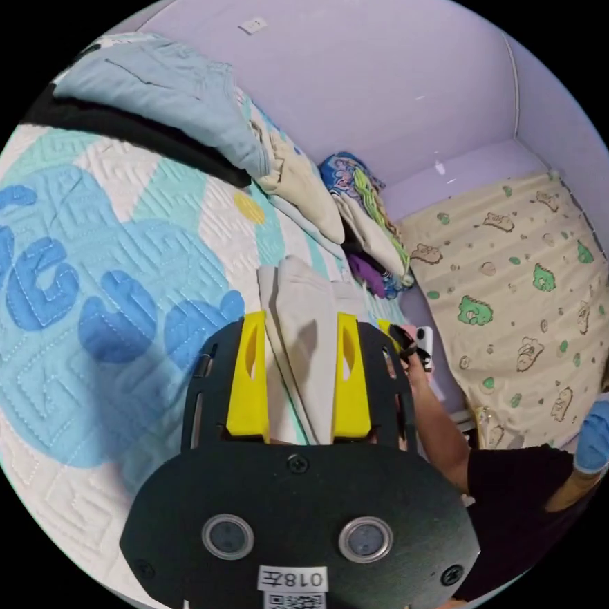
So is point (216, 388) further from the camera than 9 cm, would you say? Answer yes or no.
No
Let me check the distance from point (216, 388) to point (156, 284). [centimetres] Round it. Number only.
11
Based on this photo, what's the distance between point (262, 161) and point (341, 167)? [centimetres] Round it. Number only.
118
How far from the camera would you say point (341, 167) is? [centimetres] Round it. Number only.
112
